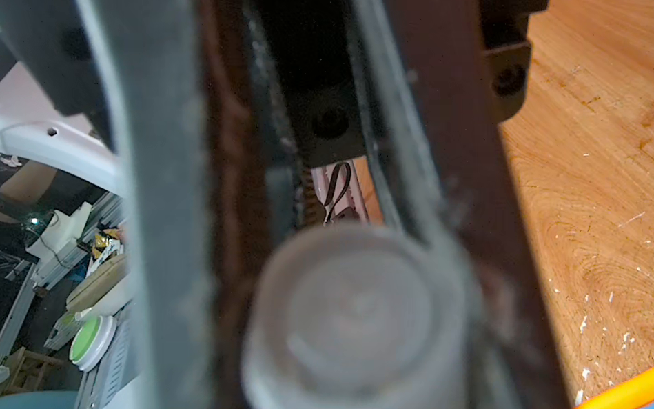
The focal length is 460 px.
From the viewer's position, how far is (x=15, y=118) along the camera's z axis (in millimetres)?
354

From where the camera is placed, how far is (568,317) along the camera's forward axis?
0.325 meters

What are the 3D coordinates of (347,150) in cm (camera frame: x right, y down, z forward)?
(0.5, -1.2, 10.3)

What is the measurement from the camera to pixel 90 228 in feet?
4.164

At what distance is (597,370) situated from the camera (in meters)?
0.298

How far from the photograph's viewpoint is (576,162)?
0.382m

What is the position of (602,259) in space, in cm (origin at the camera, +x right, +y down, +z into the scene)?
(20.8, 3.9, 32.7)

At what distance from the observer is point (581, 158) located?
1.246 feet

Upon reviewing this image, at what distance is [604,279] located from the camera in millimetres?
319

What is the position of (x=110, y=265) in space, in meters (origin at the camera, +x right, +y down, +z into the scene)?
(-0.360, 0.094, 0.863)

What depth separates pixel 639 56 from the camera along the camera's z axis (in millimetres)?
385

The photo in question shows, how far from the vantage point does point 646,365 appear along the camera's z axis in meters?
0.278
